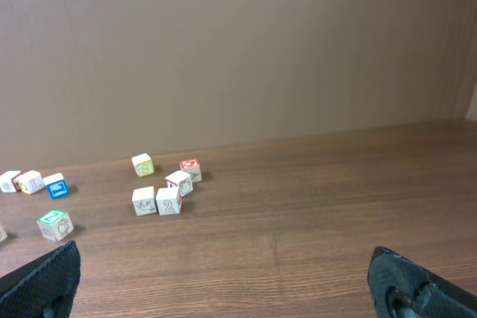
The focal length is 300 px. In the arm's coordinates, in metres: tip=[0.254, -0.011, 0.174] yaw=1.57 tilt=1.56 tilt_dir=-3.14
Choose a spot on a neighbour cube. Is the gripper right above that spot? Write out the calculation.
Neighbour cube: at (55, 225)
Where the gripper would land: below the picture
Offset right in the picture ~ -0.251 m
Offset up in the picture ~ 0.253 m
Picture right, in the arm's axes = (cos(yaw), sin(yaw)) = (cos(1.57), sin(1.57)) = (0.001, 1.000)
Picture up, in the arm's axes = (-sin(yaw), cos(yaw)) = (-1.000, 0.001)
Move = offset right * picture right + offset up * picture up = -0.251 * (0.001, 1.000) + 0.253 * (-1.000, 0.001) = (-0.253, -0.251) m
Goal = tip + move = (0.254, -0.011) + (-0.253, -0.251) = (0.001, -0.262) m
Distance to move = sqrt((-0.253)**2 + (-0.251)**2) = 0.356 m
Lined up (within 0.02 m)? 0.356 >= 0.02, so no
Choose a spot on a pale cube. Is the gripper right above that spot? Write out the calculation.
Pale cube: at (144, 194)
Where the gripper would land: below the picture
Offset right in the picture ~ -0.138 m
Offset up in the picture ~ 0.303 m
Picture right, in the arm's axes = (cos(yaw), sin(yaw)) = (cos(1.57), sin(1.57)) = (0.001, 1.000)
Picture up, in the arm's axes = (-sin(yaw), cos(yaw)) = (-1.000, 0.001)
Move = offset right * picture right + offset up * picture up = -0.138 * (0.001, 1.000) + 0.303 * (-1.000, 0.001) = (-0.303, -0.138) m
Goal = tip + move = (0.254, -0.011) + (-0.303, -0.138) = (-0.049, -0.149) m
Distance to move = sqrt((-0.303)**2 + (-0.138)**2) = 0.333 m
Lined up (within 0.02 m)? 0.333 >= 0.02, so no
